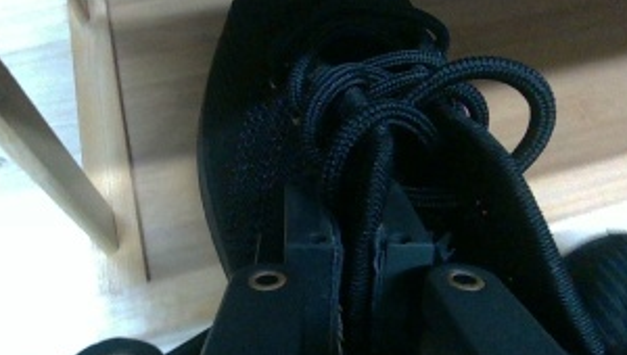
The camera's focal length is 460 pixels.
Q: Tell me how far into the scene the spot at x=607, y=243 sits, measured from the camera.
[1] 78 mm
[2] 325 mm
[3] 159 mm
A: [3] 159 mm
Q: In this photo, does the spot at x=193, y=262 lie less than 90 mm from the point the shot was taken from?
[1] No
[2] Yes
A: [1] No
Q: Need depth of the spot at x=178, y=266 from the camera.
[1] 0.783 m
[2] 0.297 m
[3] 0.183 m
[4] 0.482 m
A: [3] 0.183 m
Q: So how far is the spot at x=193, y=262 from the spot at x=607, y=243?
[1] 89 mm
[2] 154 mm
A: [2] 154 mm
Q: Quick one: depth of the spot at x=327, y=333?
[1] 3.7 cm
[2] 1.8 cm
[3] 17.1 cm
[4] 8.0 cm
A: [4] 8.0 cm
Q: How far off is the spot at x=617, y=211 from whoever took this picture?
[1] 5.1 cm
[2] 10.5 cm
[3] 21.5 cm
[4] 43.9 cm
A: [3] 21.5 cm
